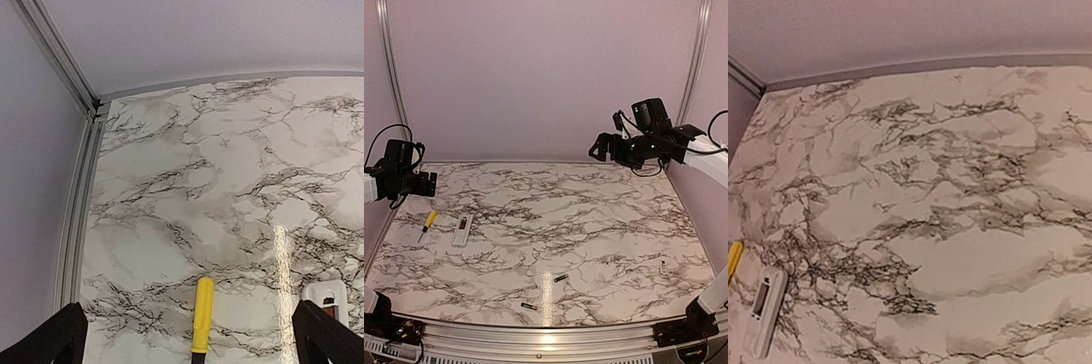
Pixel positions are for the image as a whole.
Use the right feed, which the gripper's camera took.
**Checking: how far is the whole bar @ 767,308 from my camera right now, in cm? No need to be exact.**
Roughly 50 cm.

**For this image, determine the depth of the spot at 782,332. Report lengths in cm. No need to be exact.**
Approximately 49 cm.

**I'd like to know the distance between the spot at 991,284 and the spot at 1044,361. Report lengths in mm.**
I get 94 mm.

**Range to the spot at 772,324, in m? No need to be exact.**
Maybe 0.50 m.

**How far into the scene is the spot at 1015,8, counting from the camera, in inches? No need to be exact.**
I'd say 17 in.

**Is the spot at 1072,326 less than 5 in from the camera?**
no

